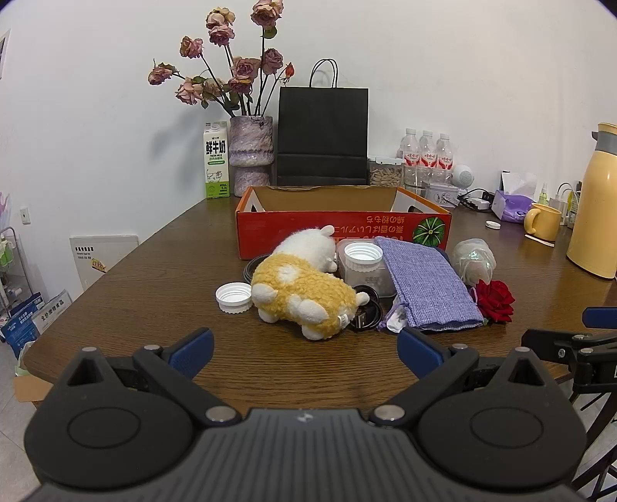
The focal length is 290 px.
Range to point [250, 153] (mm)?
It's 761 mm away.
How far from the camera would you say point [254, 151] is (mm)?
It's 759 mm away.
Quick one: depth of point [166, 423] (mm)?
Close to 51 mm.
